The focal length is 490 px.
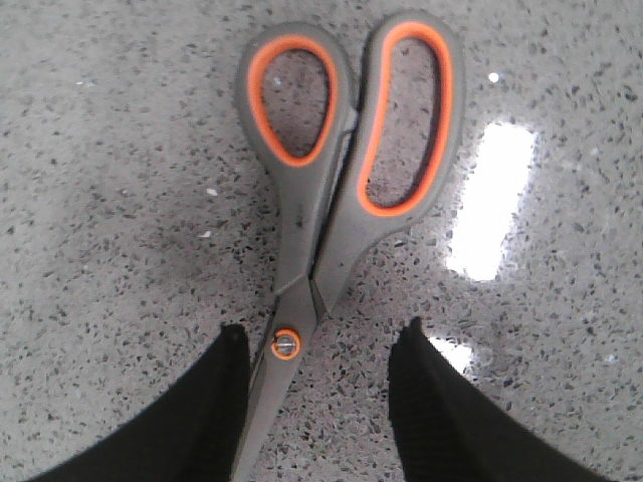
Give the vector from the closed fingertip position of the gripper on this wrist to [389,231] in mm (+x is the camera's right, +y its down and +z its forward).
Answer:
(23, -30, 52)

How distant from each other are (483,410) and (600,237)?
0.377 feet

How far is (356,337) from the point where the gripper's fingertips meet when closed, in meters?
0.067

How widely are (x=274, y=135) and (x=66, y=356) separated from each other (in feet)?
0.382

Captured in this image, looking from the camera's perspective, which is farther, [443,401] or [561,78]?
[561,78]

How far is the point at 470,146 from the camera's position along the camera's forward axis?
17.2cm

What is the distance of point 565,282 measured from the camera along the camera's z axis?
0.172 metres

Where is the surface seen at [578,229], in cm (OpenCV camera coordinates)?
(8.7, 0.3, 17.0)

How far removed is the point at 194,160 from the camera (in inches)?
7.17

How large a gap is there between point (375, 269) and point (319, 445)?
6.8 cm

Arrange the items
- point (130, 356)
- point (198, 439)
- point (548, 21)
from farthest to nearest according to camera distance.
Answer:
1. point (130, 356)
2. point (548, 21)
3. point (198, 439)

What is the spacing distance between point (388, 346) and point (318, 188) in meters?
0.063

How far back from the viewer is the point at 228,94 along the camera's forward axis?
180 millimetres

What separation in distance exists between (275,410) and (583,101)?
0.496 ft

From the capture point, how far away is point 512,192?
172mm

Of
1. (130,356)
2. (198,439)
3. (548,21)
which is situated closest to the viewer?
(198,439)

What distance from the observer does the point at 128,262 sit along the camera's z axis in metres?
0.186

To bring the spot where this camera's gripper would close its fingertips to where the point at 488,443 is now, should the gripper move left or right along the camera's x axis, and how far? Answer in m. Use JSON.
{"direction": "right", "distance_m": 0.024}

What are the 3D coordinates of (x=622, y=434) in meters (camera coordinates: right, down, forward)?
(0.104, 0.074, 0.173)

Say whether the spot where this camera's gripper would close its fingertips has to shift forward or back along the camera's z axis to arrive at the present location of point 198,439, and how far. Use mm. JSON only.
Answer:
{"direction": "back", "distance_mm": 47}

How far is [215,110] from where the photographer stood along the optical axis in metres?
0.180

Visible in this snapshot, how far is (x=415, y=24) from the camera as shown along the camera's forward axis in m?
0.163

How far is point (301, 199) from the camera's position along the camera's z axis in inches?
6.67

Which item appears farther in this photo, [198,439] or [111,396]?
[111,396]

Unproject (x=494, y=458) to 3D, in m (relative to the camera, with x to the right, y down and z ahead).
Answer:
(0.023, 0.032, 0.067)

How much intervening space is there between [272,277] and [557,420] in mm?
112

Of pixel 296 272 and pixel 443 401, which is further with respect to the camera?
pixel 296 272
